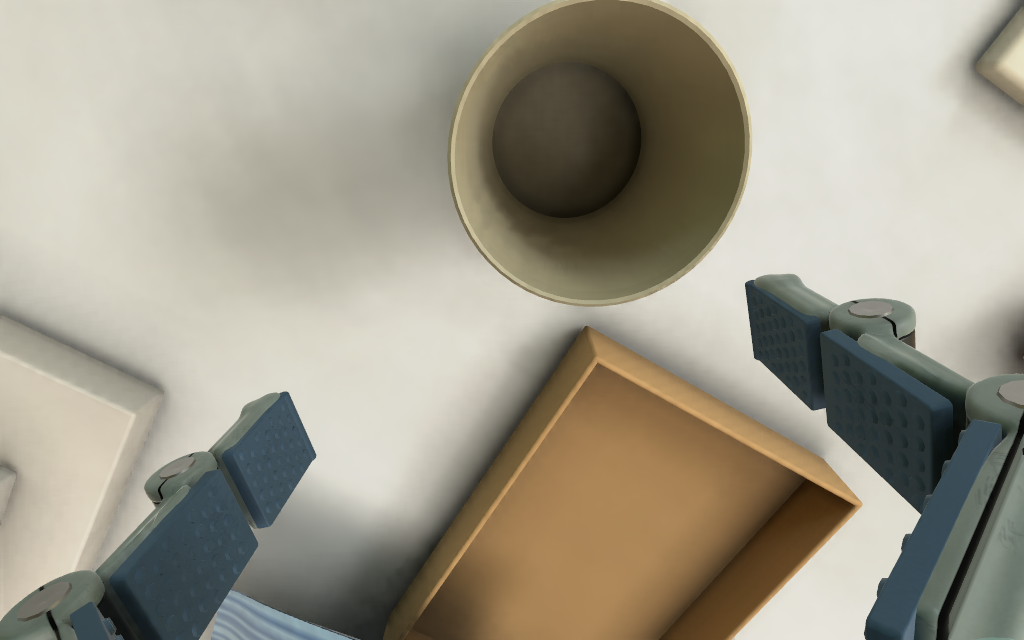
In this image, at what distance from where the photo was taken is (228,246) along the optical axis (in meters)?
0.26

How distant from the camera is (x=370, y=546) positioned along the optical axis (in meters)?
0.32

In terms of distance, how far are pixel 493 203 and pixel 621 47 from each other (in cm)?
6.4

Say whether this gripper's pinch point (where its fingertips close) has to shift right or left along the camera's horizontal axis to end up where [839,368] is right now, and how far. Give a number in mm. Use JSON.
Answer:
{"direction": "right", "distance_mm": 66}

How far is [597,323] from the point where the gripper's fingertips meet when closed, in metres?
0.11

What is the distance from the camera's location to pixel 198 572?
0.12 meters

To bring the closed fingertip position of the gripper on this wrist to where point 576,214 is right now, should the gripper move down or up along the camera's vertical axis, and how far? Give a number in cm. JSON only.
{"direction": "up", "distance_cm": 6.2}

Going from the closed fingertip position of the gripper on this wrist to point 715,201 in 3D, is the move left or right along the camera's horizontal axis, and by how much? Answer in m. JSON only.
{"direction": "right", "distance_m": 0.054}

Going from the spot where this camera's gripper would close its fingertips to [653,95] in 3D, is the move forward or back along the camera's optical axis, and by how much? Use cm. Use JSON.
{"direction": "forward", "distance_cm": 2.9}

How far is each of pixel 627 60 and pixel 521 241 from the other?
0.234ft

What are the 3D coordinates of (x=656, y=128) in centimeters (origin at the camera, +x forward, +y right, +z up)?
(21.1, 5.4, 7.2)

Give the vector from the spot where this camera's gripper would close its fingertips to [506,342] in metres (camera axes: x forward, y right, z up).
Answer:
(0.107, -0.004, 0.005)

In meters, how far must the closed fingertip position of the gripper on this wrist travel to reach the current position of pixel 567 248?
0.06

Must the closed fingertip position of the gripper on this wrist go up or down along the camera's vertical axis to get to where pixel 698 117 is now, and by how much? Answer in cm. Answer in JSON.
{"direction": "up", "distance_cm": 7.6}

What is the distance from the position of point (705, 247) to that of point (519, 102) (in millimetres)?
118

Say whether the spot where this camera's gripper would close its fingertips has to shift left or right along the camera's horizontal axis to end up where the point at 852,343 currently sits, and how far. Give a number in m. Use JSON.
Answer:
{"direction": "right", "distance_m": 0.067}

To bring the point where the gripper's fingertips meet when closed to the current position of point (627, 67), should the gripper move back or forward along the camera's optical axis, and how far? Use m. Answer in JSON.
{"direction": "forward", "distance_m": 0.029}

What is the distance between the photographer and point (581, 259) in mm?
188

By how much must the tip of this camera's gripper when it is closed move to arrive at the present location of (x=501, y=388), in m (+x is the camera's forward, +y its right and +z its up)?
(0.116, -0.007, -0.019)

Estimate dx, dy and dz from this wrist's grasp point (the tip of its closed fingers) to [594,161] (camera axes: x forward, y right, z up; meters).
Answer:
(0.068, 0.033, 0.083)
